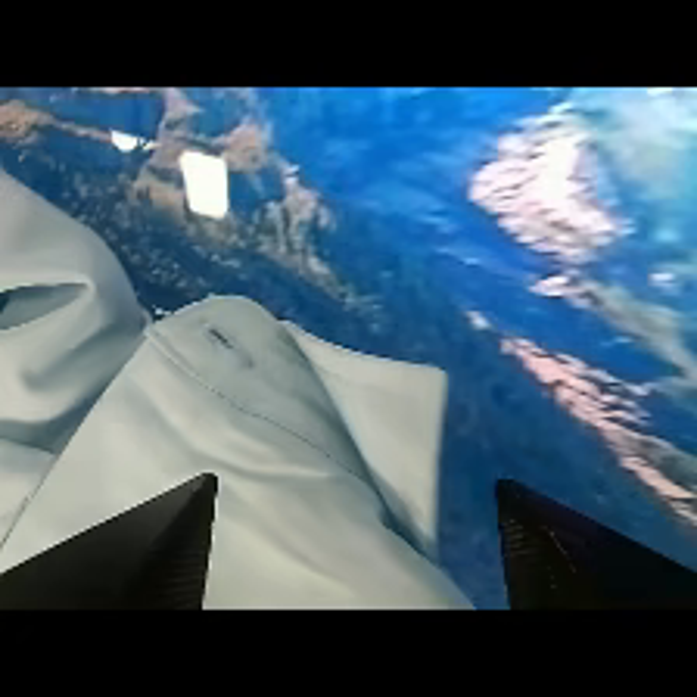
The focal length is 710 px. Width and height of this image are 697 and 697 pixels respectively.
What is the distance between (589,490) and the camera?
0.197 metres

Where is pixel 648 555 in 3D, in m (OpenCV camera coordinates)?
(0.058, 0.028, 0.121)

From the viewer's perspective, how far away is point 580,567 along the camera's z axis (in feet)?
0.397

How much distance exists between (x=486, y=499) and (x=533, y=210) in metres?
0.090

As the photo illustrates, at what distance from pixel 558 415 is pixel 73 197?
16.4cm

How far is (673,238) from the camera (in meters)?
0.155

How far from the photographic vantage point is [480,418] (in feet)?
0.662

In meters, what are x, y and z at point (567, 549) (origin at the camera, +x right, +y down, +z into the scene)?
(0.046, 0.029, 0.126)

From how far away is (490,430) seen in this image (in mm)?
203

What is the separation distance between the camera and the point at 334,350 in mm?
213

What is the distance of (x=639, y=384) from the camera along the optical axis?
0.572 ft

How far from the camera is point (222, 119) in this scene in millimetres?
191

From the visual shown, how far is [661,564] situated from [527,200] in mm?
87

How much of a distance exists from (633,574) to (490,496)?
0.335ft

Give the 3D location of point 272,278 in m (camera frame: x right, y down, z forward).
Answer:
(-0.009, -0.032, 0.211)

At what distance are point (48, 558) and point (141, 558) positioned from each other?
15 millimetres

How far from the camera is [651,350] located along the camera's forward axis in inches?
6.65

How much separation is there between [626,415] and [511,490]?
0.046 m
